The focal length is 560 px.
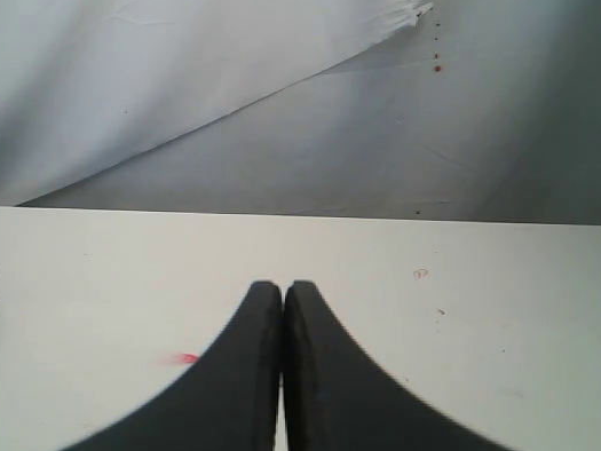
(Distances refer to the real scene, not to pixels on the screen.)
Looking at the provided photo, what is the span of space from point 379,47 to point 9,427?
70.8 centimetres

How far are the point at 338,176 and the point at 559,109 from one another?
35.8 centimetres

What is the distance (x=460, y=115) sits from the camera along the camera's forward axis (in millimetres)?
906

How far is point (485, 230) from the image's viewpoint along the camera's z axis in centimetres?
68.9

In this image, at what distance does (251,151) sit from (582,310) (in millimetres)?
594

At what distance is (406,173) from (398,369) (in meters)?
0.55

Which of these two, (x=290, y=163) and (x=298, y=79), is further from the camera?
(x=290, y=163)

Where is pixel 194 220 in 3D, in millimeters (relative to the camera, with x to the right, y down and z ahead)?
(-138, -7, 725)

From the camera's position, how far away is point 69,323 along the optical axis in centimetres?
52.1

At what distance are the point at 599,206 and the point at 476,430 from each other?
0.69 meters

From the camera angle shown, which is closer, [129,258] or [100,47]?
[129,258]

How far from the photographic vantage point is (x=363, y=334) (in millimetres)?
501

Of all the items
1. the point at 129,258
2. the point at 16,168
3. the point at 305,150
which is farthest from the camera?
the point at 16,168

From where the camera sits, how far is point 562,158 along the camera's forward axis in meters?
0.92

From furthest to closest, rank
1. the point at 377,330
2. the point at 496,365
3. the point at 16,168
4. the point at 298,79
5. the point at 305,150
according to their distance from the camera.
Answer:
the point at 16,168, the point at 305,150, the point at 298,79, the point at 377,330, the point at 496,365

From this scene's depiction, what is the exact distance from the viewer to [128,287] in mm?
574

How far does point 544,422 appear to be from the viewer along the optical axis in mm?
410

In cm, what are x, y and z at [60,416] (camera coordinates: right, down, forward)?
(-17.5, 13.8, 41.5)

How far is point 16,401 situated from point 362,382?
0.43 meters

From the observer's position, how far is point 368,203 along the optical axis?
1.00 m

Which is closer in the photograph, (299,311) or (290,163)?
(299,311)

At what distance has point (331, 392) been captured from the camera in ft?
0.25

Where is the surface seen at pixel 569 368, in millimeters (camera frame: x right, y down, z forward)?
(210, 111, 463)
